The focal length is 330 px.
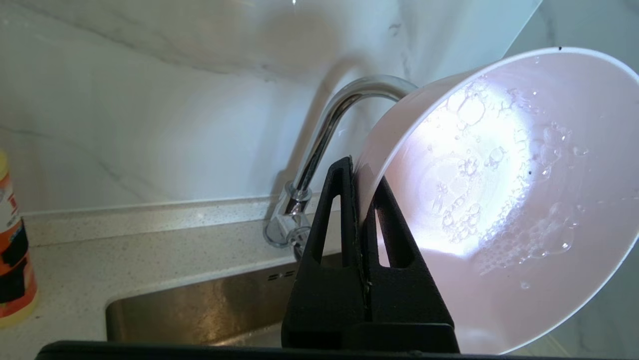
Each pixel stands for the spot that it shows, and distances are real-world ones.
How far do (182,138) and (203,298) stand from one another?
233 millimetres

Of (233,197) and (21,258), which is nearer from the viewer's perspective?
(21,258)

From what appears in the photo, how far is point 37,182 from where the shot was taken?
0.383 meters

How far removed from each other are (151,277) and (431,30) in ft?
1.753

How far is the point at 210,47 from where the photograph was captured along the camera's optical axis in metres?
0.361

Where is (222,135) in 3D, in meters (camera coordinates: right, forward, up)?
(-0.134, 0.448, 0.068)

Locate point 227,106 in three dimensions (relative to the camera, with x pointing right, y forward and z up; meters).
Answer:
(-0.119, 0.421, 0.102)

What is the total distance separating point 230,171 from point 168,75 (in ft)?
0.564

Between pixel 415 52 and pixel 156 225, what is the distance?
0.478m

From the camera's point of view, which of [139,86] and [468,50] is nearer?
[139,86]

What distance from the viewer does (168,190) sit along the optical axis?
477 millimetres

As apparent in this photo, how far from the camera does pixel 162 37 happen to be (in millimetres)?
335

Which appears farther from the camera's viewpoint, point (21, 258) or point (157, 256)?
point (157, 256)

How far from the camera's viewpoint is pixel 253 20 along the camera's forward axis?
0.361 metres

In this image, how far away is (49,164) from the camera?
375 mm

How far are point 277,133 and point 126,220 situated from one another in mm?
257

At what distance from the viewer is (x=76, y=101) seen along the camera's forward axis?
1.124 feet

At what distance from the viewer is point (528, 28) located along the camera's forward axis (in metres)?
0.559

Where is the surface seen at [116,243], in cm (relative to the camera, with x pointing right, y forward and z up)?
(-30.0, 47.7, -8.6)

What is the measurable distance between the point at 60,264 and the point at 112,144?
18.3 centimetres

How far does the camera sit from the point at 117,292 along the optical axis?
42.4 centimetres
